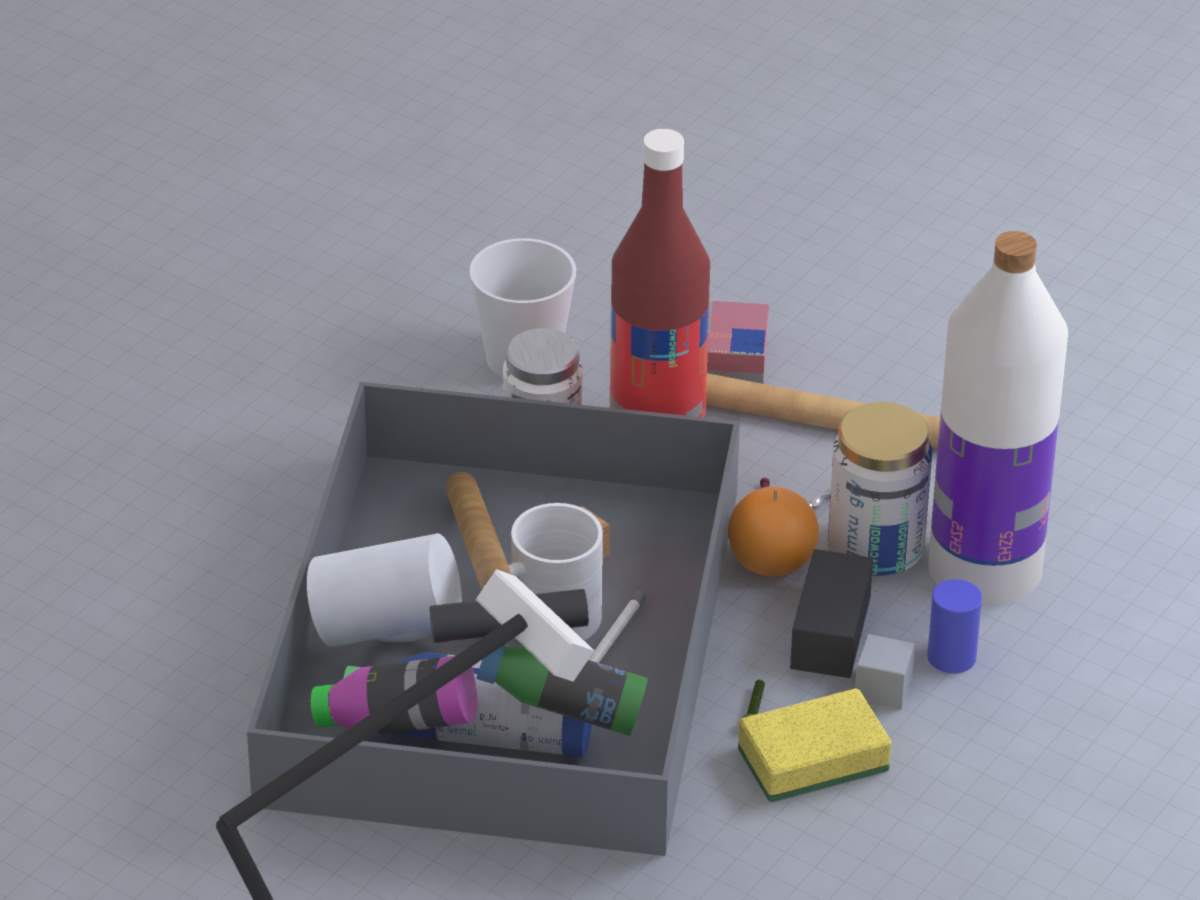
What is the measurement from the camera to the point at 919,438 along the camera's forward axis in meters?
2.968

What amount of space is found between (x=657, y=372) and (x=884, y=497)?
209 mm

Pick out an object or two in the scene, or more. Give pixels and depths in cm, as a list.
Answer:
- bottle (388, 684): 279.7 cm

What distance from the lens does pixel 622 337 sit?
3.040 meters

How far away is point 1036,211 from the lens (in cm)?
339.4

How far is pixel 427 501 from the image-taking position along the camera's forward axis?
308.7 cm

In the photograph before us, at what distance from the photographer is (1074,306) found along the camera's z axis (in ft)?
10.798

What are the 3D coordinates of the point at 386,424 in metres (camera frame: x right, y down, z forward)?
(-0.168, -0.020, 3.105)

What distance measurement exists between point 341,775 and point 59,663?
27.6 centimetres

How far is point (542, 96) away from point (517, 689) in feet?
2.865

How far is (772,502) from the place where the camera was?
2.995 metres

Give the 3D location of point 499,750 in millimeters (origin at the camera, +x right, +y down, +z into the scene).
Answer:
(-73, 219, 2874)

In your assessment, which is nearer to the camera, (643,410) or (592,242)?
(643,410)

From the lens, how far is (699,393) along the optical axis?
10.106ft

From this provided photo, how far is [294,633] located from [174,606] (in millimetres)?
138

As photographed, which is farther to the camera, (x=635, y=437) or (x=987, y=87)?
(x=987, y=87)

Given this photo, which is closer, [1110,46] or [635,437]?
[635,437]

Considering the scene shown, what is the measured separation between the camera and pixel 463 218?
133.01 inches
